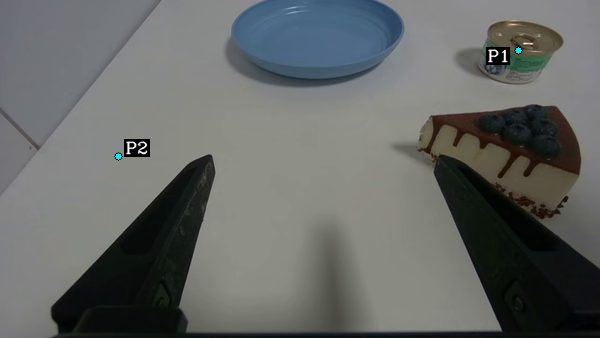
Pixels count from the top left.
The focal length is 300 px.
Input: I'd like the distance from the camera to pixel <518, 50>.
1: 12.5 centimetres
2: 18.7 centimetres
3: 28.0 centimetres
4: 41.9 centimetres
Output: 3: 28.0 centimetres
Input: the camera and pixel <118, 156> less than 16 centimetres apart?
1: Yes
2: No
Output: 2: No
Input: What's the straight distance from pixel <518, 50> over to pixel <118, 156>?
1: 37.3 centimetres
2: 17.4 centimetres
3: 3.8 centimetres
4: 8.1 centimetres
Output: 1: 37.3 centimetres
